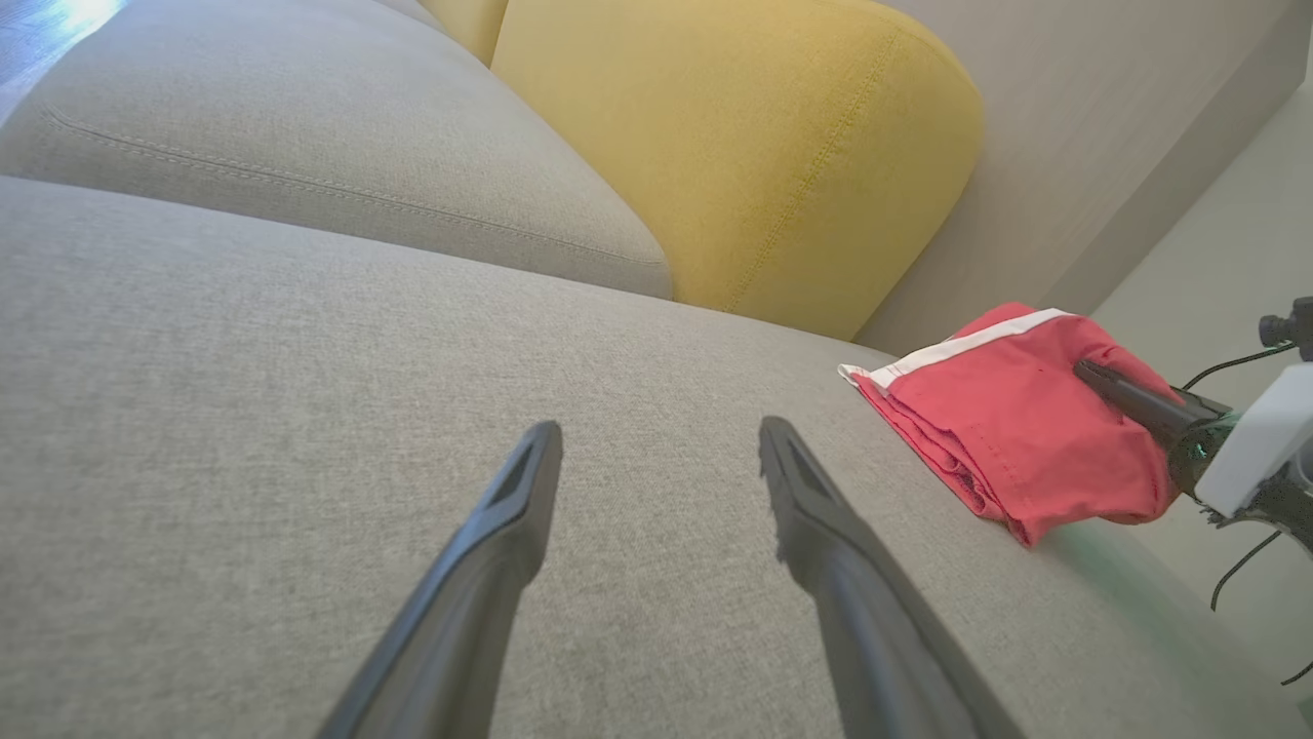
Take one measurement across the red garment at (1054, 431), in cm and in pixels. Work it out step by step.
Actual size ≈ 15.9 cm
Edges: (959, 331), (1141, 522)
Apparent size = √((1141 − 959)² + (522 − 331)²) = 264 px
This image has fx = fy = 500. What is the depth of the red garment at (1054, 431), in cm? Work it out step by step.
Depth = focal length × actual size ÷ apparent size = 500 × 15.9 ÷ 264 = 30.1 cm
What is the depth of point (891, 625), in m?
0.063
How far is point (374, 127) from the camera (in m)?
0.419
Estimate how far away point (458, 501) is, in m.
0.137
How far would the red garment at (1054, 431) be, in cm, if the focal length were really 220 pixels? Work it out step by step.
Depth = focal length × actual size ÷ apparent size = 220 × 15.9 ÷ 264 = 13.2 cm
